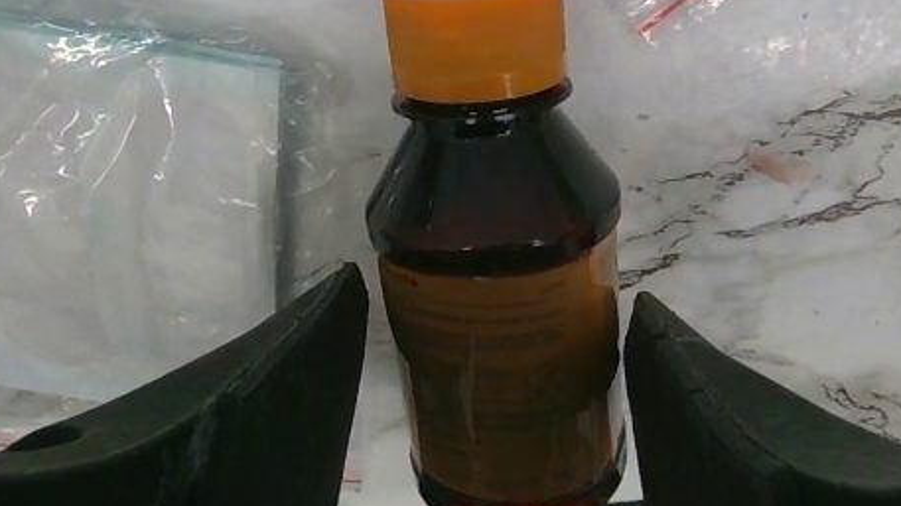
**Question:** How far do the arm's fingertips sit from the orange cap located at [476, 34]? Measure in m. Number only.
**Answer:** 0.058

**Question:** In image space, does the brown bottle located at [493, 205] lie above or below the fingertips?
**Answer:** above

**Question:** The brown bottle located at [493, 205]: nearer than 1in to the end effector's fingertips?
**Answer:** no

